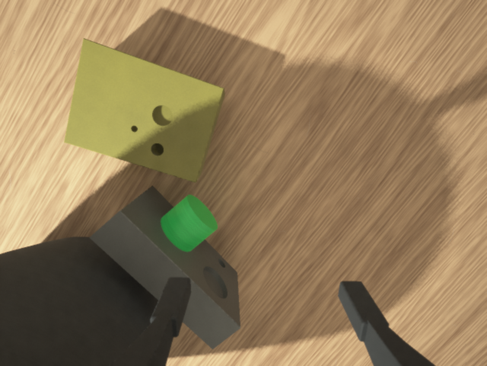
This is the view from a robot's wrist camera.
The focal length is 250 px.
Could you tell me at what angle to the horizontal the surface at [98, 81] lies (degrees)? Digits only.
0
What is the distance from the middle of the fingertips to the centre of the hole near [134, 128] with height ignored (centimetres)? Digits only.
10.4
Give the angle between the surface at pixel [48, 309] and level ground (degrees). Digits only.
85
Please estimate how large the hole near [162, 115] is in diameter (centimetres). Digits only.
1.3
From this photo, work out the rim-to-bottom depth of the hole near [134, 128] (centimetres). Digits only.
0.4
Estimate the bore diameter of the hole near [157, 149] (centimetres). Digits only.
0.8
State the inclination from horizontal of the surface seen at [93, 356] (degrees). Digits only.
85
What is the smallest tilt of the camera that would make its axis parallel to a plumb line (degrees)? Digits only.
13
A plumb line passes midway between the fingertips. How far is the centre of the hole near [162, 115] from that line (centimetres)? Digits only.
9.8
